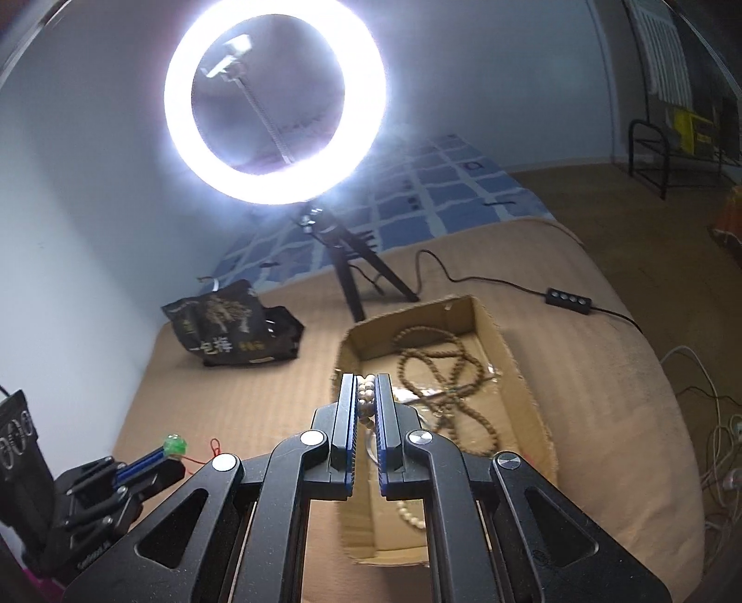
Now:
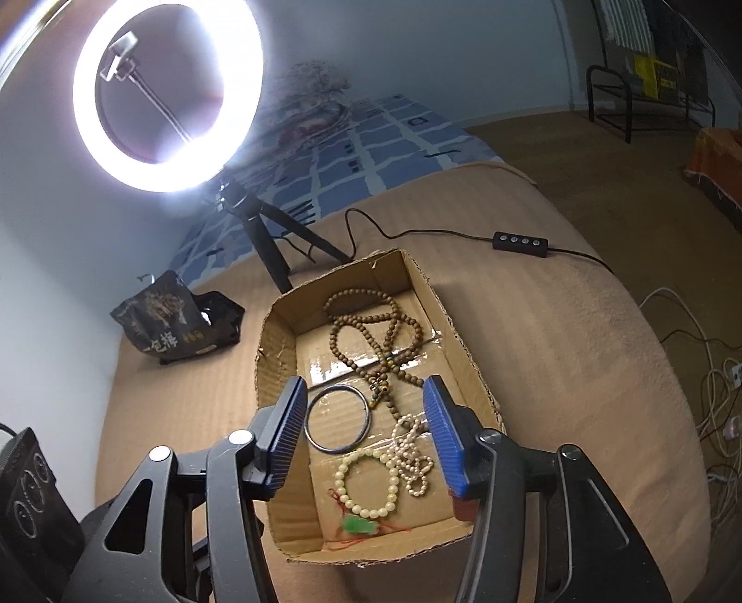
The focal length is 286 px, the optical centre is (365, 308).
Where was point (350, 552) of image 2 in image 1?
[409, 557]
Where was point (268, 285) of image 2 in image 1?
[332, 309]
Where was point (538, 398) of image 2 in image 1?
[574, 433]
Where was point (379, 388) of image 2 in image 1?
[445, 416]
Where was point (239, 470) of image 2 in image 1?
on the gripper
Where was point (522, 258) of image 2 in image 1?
[569, 314]
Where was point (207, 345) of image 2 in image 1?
[263, 356]
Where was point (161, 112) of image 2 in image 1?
[264, 124]
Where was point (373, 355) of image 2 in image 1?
[438, 386]
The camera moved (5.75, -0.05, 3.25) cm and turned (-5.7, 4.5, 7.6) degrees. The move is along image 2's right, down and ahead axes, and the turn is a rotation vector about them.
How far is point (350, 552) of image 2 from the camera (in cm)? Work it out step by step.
Match in image 1: (409, 557)
Lens distortion: too large to triangulate
Depth by eye ≈ 15.3 cm
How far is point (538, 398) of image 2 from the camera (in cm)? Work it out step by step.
Match in image 1: (574, 433)
Lens distortion: too large to triangulate
Depth by eye ≈ 20.2 cm
